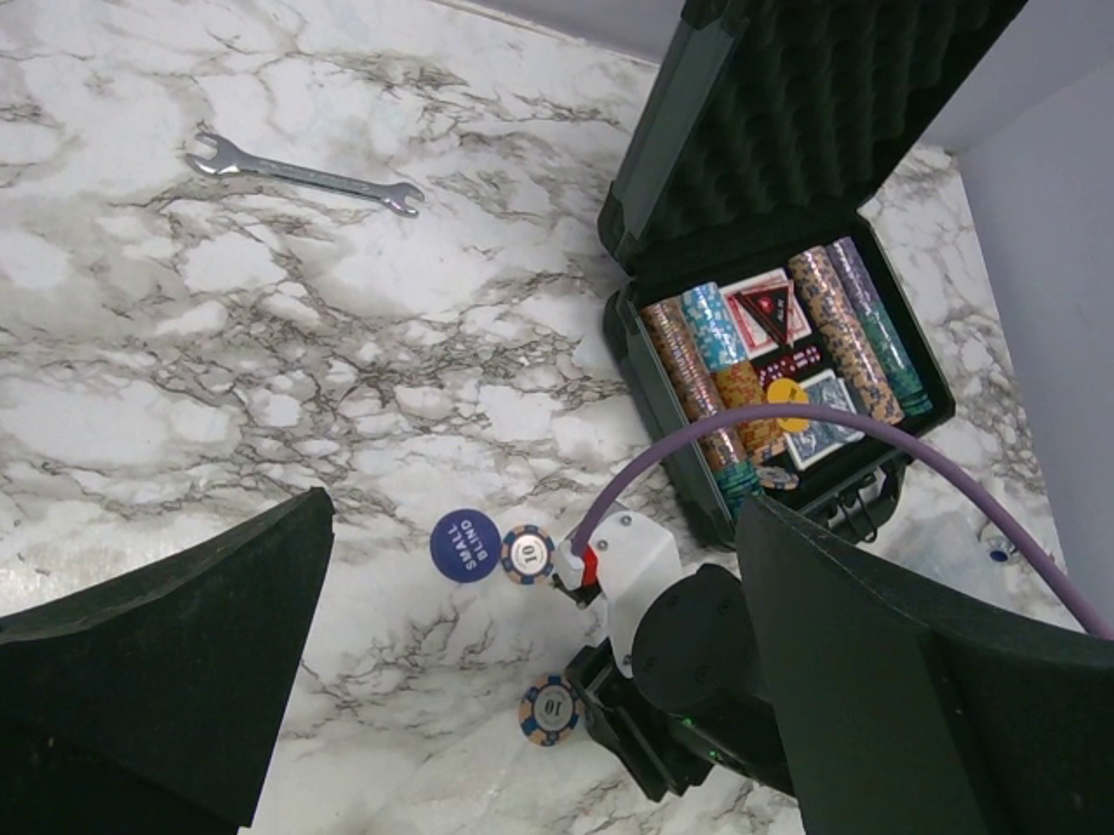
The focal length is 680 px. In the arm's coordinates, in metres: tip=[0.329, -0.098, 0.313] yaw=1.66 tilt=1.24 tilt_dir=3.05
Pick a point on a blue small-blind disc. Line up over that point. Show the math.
Blue small-blind disc: at (465, 543)
Where the gripper would land: (320, 602)
Offset right in the image ≈ 0.087 m
Offset up in the image ≈ 0.040 m
Image right, in the arm's axes = (cos(yaw), sin(yaw)) = (cos(1.66), sin(1.66)) = (-0.089, 0.996)
Image up, in the arm's axes = (-sin(yaw), cos(yaw)) = (-0.996, -0.089)
Move = offset right × image right + offset up × image up = 0.087 × (-0.089, 0.996) + 0.040 × (-0.996, -0.089) = (-0.048, 0.083) m
New position = tip + move = (0.329, -0.098) + (-0.048, 0.083) = (0.281, -0.015) m
Length of the move = √((-0.048)² + 0.083²) = 0.096 m
Lined up before the move (within 0.02 m)? 0.096 ≥ 0.02, so no
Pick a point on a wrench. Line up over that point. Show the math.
Wrench: at (230, 160)
Where the gripper would land: (320, 602)
Offset right in the image ≈ -0.087 m
Offset up in the image ≈ 0.275 m
Image right, in the arm's axes = (cos(yaw), sin(yaw)) = (cos(1.66), sin(1.66)) = (-0.089, 0.996)
Image up, in the arm's axes = (-sin(yaw), cos(yaw)) = (-0.996, -0.089)
Move = offset right × image right + offset up × image up = -0.087 × (-0.089, 0.996) + 0.275 × (-0.996, -0.089) = (-0.266, -0.111) m
New position = tip + move = (0.329, -0.098) + (-0.266, -0.111) = (0.063, -0.209) m
Length of the move = √((-0.266)² + (-0.111)²) = 0.288 m
Lined up before the move (within 0.02 m)? 0.288 ≥ 0.02, so no
